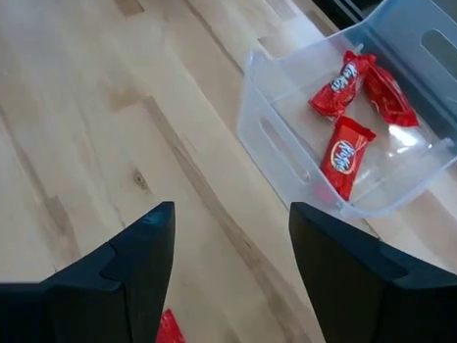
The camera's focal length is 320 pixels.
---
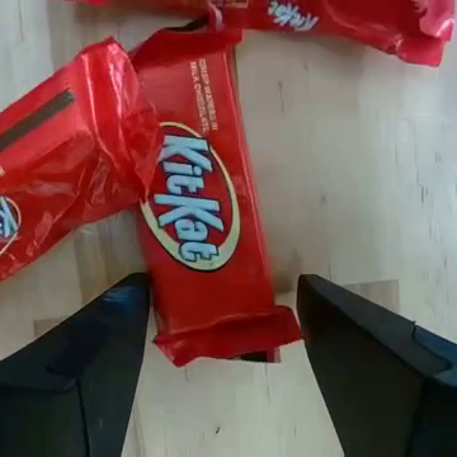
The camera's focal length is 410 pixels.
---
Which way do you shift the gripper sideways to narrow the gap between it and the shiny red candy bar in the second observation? left
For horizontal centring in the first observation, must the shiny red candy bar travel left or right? left
